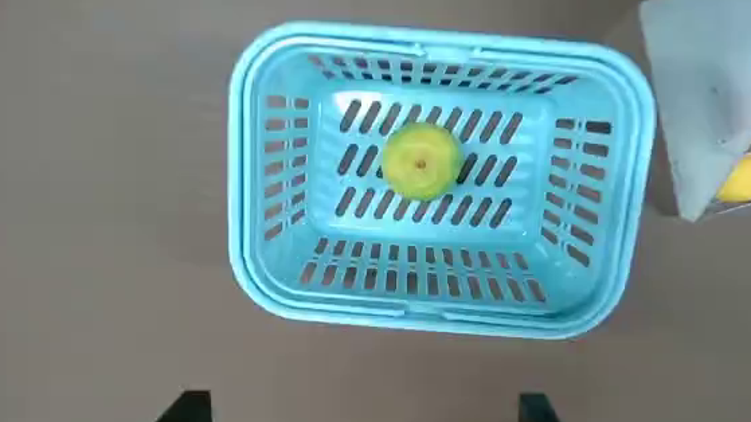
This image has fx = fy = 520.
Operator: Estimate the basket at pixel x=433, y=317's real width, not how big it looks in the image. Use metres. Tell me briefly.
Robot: Edge to edge, the basket at pixel x=433, y=317 spans 0.322 metres.
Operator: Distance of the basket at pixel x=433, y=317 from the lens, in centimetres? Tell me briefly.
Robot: The camera is separated from the basket at pixel x=433, y=317 by 43.3 centimetres.
